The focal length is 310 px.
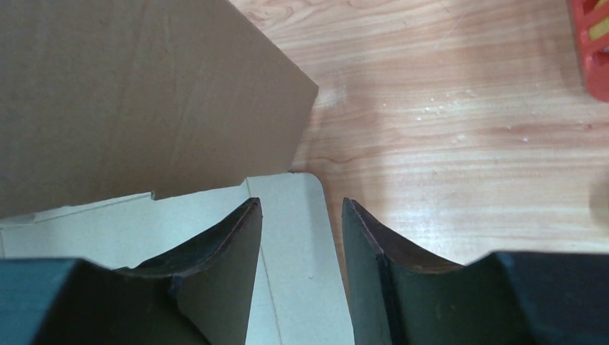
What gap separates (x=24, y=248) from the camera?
275 millimetres

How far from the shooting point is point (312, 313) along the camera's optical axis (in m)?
0.21

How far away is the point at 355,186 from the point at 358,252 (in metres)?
0.11

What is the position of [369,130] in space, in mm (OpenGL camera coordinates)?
(46, 27, -210)

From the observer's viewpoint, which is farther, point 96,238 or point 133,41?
point 96,238

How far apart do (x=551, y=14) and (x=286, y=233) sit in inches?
8.62

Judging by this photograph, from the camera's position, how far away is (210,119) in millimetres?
110

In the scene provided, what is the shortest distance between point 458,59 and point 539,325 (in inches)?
8.08

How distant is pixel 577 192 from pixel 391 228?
109 mm

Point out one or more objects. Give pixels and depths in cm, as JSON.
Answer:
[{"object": "raised brown panel", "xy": [130, 93], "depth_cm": 7.7}]

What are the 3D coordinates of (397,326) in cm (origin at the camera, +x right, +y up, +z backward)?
(2.0, -3.3, -6.5)

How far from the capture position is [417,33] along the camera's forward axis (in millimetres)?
205

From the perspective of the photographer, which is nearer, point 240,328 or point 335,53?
point 240,328

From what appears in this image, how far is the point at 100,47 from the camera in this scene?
0.216ft

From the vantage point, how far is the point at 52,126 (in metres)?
0.06

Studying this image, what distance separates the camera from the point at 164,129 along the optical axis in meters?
0.09

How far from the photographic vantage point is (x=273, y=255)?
0.22 m

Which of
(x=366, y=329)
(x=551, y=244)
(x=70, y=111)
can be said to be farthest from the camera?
(x=551, y=244)
